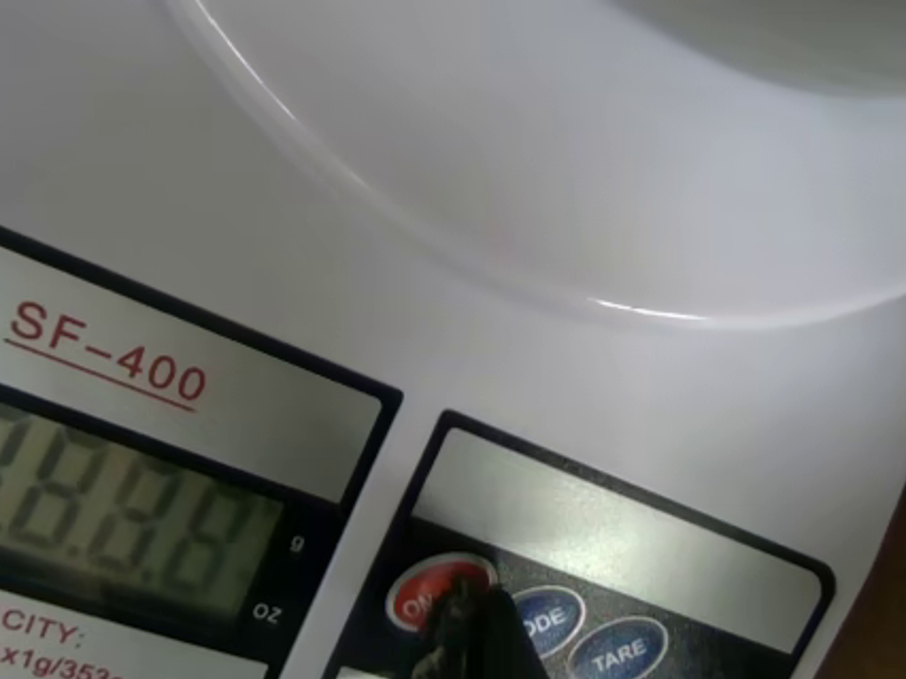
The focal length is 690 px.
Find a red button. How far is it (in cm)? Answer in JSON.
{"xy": [426, 582], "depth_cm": 9.5}
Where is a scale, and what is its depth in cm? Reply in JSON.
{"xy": [222, 396], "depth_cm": 8.6}
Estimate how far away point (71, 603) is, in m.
0.088
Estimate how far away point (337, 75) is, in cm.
7.4
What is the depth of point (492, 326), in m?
0.091
